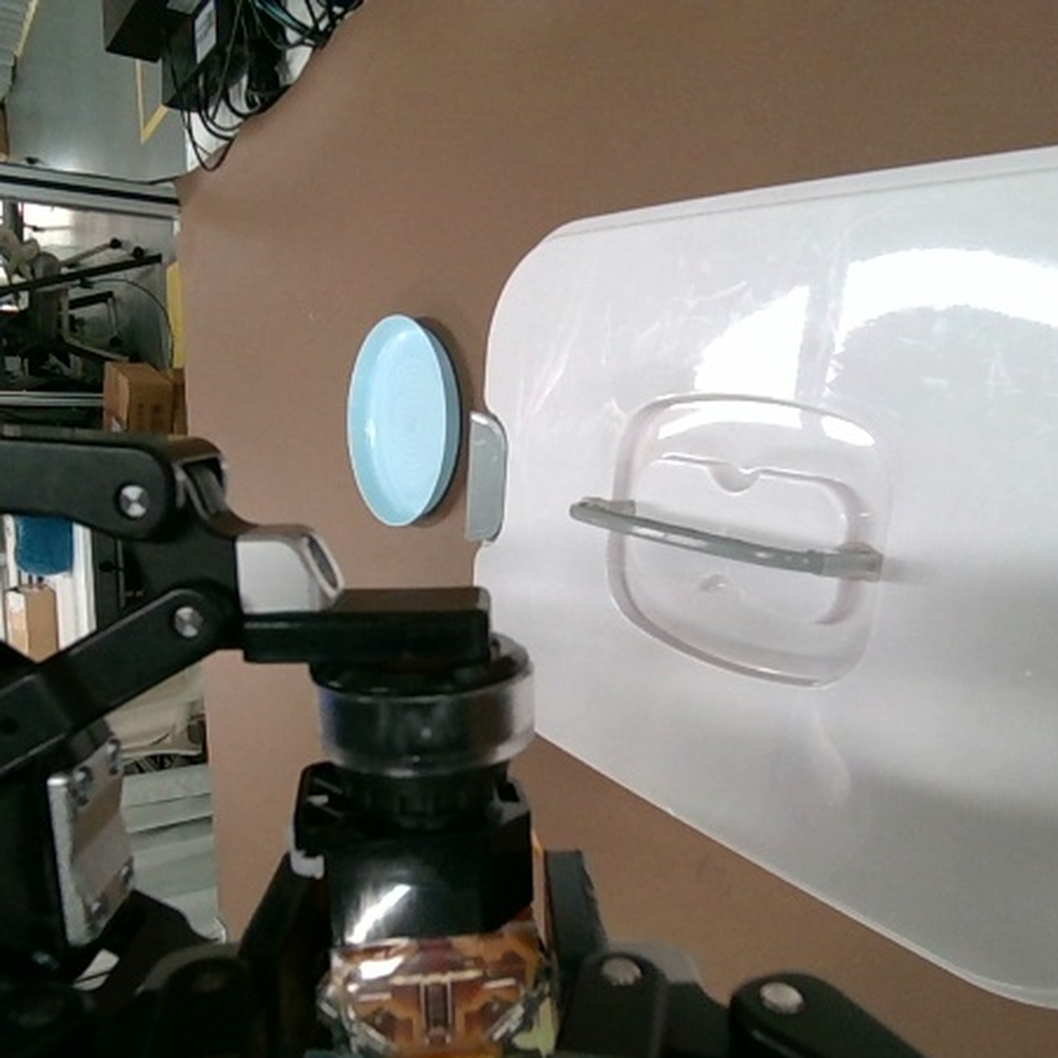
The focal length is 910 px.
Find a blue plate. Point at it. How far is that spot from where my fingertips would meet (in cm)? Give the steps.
Where the fingertips would meet: at (433, 897), depth ≈ 16.4 cm
Blue plate: at (402, 399), depth ≈ 81.7 cm
Forward = object depth - fingertip depth = 81.7 - 16.4 = 65.3 cm
Right of the fingertips ≈ -7.1 cm
Down from the fingertips ≈ -21.0 cm
Straight-line distance = sqrt(forward^2 + right^2 + down^2) = sqrt(65.3^2 + (-7.1)^2 + (-21.0)^2) = 69.0 cm
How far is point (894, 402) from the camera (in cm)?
27.5
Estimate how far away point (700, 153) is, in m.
0.524
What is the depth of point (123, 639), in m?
0.179
